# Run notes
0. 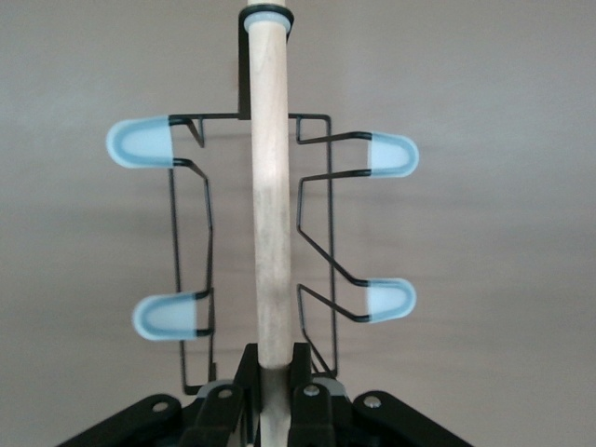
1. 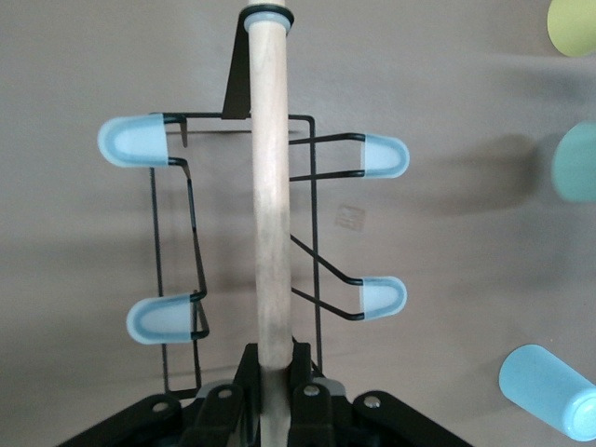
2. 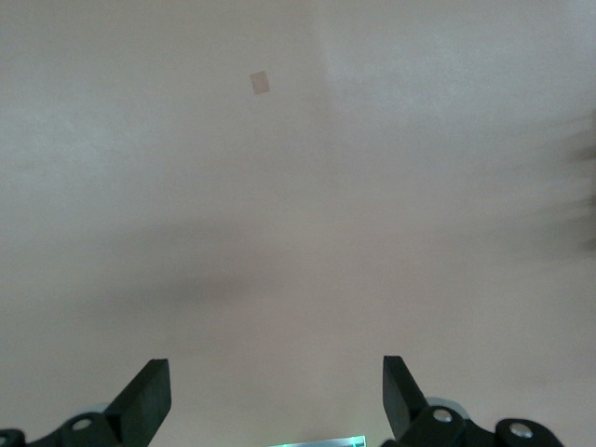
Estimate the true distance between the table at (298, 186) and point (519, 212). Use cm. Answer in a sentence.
The actual distance between the table at (298, 186) and point (519, 212) is close to 36.3 centimeters.
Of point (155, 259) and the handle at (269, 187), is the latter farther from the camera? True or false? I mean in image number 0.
false
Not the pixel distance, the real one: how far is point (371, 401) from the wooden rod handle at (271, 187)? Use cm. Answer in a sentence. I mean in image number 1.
Taking depth into account, point (371, 401) and the wooden rod handle at (271, 187) are 7.8 centimeters apart.
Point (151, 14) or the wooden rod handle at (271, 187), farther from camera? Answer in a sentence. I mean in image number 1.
Of point (151, 14) and the wooden rod handle at (271, 187), the camera is farther from point (151, 14).
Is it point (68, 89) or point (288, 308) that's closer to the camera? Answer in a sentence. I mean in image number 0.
The nearer to the camera, of point (68, 89) and point (288, 308), is point (288, 308).
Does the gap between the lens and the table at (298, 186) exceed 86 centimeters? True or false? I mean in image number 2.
false
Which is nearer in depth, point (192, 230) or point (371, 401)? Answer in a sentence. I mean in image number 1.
Point (192, 230) and point (371, 401) differ in depth, and the closer of them is point (371, 401).
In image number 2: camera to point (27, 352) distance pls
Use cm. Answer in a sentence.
The depth of point (27, 352) is 62.4 centimeters.
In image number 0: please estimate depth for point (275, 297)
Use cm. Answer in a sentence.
The range from the camera to point (275, 297) is 13.7 centimeters.
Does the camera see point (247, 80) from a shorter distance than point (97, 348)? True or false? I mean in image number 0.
true
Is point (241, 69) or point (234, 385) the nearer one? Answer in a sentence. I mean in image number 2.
Looking at point (241, 69) and point (234, 385), what sits nearer the lens is point (241, 69).
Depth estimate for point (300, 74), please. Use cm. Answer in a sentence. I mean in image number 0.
Point (300, 74) is at a depth of 36.7 centimeters.
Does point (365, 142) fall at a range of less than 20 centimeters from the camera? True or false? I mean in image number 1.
true
